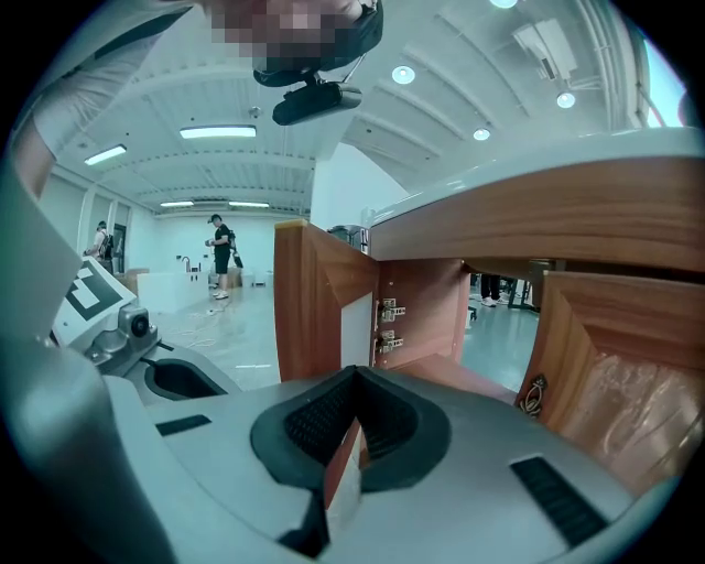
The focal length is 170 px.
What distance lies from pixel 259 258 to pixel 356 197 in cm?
388.9

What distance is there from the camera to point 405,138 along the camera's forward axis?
5.458m

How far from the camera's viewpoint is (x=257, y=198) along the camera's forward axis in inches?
170.22

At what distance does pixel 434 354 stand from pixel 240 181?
5.426m

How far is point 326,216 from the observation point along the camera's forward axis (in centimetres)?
287.4

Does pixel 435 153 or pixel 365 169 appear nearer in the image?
pixel 365 169

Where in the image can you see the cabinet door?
[339, 467]

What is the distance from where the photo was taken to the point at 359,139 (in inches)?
222.97

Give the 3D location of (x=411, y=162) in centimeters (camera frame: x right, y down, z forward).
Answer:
(271.3, -607.8, 705.6)

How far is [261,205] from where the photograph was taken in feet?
14.402

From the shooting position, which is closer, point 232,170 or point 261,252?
point 232,170

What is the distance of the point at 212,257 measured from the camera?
15.308 ft

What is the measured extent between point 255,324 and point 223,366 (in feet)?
3.245

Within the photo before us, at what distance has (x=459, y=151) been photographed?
17.827 feet

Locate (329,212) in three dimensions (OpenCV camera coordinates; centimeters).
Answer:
(-54.7, -144.5, 317.8)

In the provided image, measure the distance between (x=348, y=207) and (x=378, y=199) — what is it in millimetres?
934

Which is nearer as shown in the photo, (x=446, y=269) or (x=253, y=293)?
(x=446, y=269)

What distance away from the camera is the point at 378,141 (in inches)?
228.19
